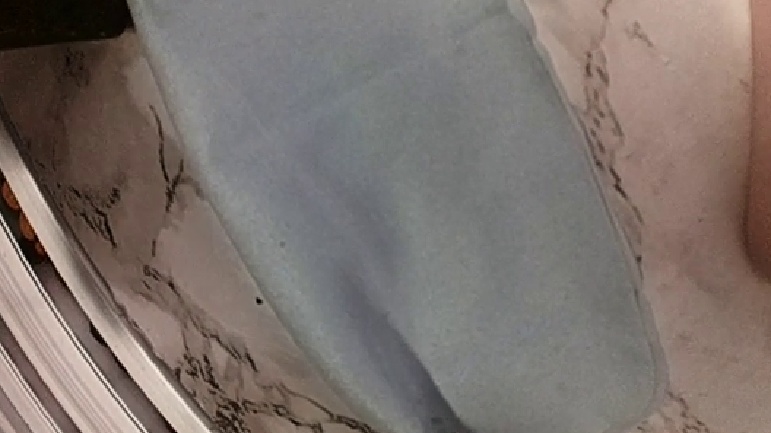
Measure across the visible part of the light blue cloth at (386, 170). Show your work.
True size ≈ 6.7 cm
Edges: (232, 237), (559, 96)
Apparent size = √((559 - 232)² + (237 - 96)²) = 356 px
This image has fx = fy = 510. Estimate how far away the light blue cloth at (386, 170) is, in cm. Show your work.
Distance from the camera = focal length × true size / apparent size = 510 × 6.7 / 356 = 9.6 cm
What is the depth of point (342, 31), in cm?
8.7
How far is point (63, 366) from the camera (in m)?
0.10
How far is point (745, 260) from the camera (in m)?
0.09
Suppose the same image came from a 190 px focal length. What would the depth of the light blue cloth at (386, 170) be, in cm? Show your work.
Distance from the camera = focal length × true size / apparent size = 190 × 6.7 / 356 = 3.6 cm
